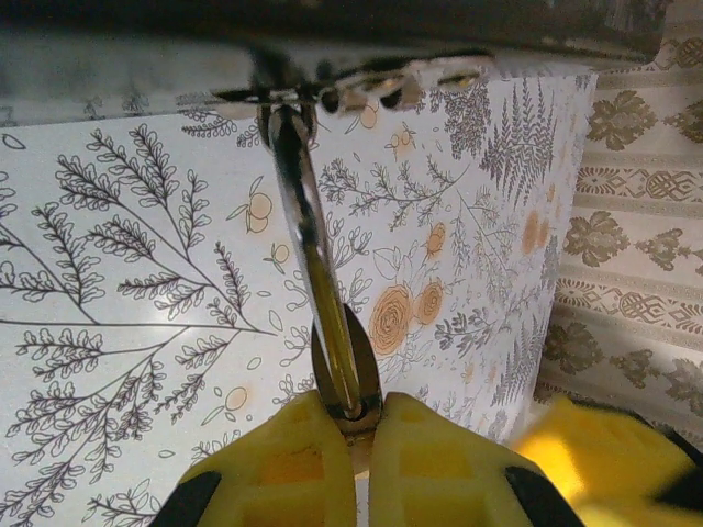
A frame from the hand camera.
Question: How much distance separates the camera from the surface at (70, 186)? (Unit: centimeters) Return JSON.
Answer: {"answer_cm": 10.1}

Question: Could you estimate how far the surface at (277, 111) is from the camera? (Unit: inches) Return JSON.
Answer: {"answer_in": 2.5}

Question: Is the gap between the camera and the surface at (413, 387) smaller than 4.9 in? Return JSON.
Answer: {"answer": false}

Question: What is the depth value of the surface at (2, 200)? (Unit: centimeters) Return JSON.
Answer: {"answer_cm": 9.2}

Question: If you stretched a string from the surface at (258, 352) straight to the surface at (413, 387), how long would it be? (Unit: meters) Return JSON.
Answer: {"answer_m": 0.134}

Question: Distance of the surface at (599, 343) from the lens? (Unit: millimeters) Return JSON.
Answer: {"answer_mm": 524}

